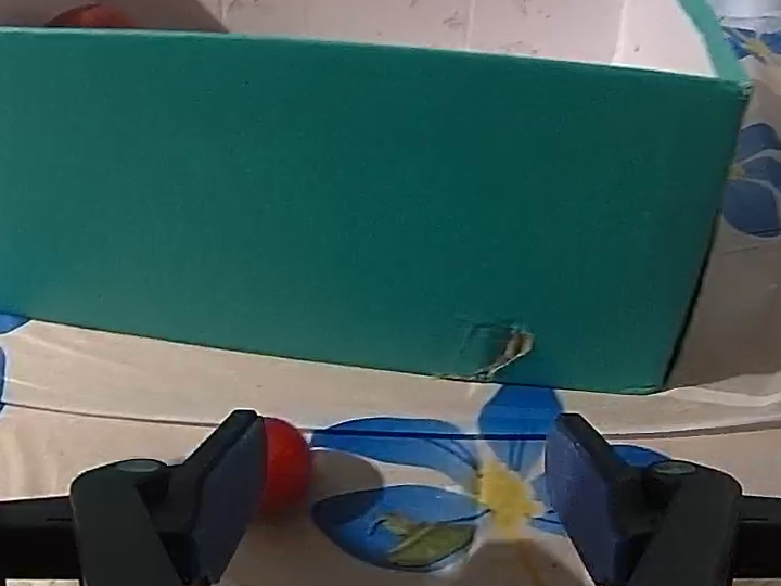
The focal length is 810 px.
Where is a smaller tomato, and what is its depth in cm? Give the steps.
Pixel: (287, 453)
Edges: (283, 511), (288, 422)
Size in the image = sqrt((288 - 283)^2 + (511 - 422)^2) = 89 px
Real size: about 2.3 cm
Depth = focal length * real size / size in the image = 810 * 2.3 / 89 = 20.9 cm
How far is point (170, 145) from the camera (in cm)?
21.2
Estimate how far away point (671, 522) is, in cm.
8.0
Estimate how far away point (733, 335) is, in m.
0.271
